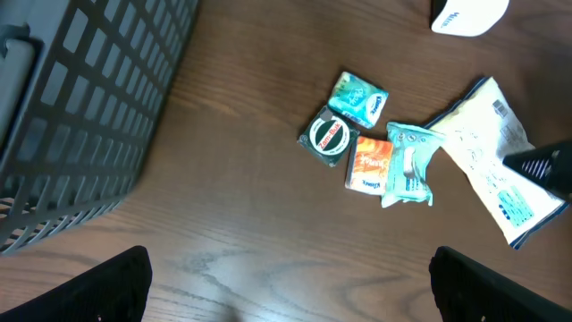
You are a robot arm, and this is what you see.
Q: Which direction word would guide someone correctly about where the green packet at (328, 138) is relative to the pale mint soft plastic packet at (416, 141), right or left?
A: left
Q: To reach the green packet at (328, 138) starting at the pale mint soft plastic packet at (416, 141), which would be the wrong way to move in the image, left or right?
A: right
